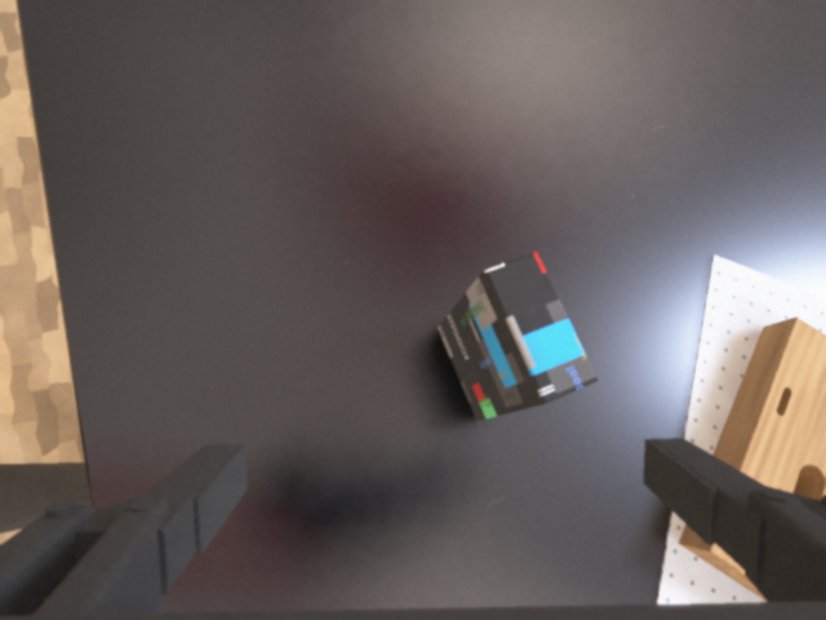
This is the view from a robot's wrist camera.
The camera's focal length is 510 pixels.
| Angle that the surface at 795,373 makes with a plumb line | 90 deg |
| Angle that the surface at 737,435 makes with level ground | 90 deg |
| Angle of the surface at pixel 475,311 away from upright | 0 deg |
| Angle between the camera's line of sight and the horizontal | 72 deg |
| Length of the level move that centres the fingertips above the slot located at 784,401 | 19 centimetres |
